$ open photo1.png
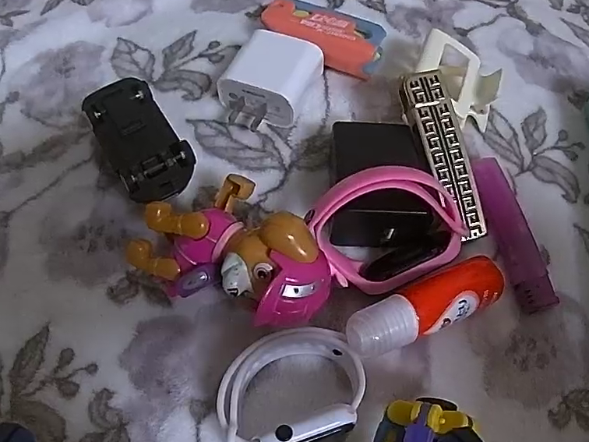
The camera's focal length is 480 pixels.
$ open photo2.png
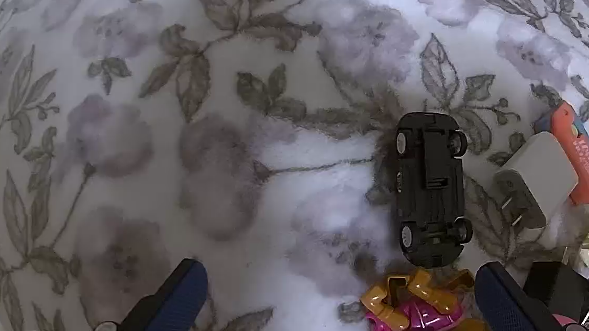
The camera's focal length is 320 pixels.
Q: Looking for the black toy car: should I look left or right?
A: right
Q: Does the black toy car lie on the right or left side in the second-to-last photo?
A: left
